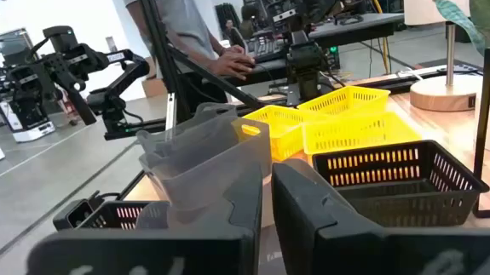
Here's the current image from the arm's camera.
The small green plant is located 39.4 centimeters from the end effector's fingertips.
The arm's lateral step to align the jaws with the black basket at (x=404, y=182) is 20.2 centimeters to the right.
The up/down move of the end effector in its own frame that lines it up with the black basket at (x=404, y=182) is 14.3 centimeters down.
Along the tool axis, the black basket at (x=404, y=182) sits beyond the tool tip by 21.6 centimeters.
